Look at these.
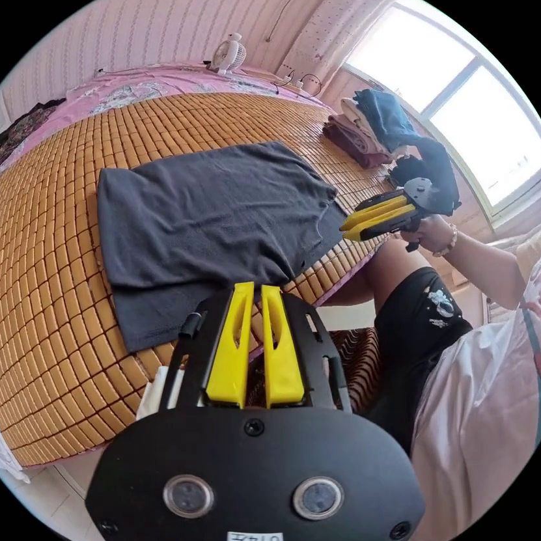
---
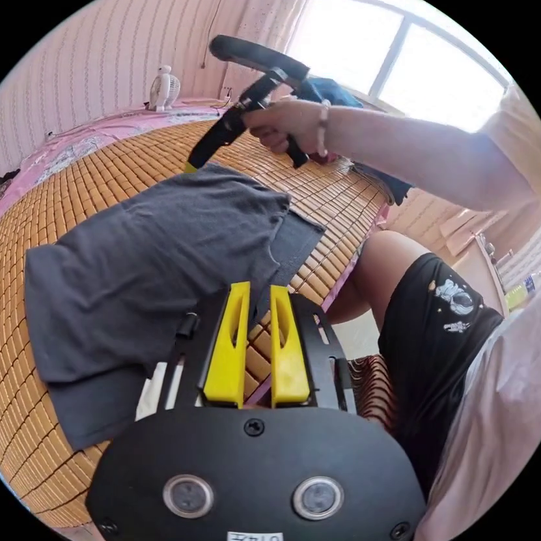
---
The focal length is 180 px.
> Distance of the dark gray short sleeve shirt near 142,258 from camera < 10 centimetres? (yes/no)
No
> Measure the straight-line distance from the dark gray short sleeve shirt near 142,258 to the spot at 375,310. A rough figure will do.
50 centimetres
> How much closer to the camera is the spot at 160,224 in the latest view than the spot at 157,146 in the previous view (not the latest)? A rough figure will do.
6 centimetres
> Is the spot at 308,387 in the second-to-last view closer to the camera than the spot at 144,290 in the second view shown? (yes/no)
Yes
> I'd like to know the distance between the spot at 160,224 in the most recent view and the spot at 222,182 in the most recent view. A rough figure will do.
19 centimetres
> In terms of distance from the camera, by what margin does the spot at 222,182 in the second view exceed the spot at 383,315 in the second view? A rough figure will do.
6 centimetres
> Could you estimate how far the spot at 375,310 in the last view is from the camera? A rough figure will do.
39 centimetres
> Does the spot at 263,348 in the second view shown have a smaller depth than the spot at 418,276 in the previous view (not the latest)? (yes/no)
Yes
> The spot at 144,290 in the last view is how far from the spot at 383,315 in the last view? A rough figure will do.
46 centimetres
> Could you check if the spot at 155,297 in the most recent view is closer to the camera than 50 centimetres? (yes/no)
Yes
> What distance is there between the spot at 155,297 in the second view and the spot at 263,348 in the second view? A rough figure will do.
17 centimetres
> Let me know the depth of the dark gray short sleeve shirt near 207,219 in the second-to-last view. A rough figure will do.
32 centimetres
